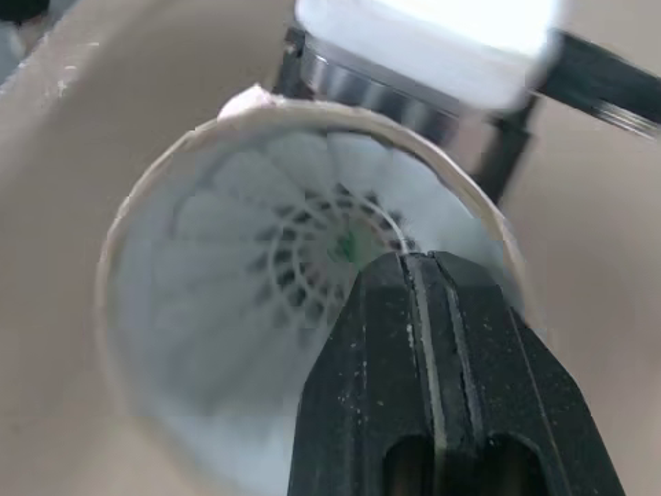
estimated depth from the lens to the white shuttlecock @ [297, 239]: 127 mm
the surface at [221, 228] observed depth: 111 mm
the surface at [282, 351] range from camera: 122 mm
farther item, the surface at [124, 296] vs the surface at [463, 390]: the surface at [124, 296]
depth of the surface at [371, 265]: 79 mm
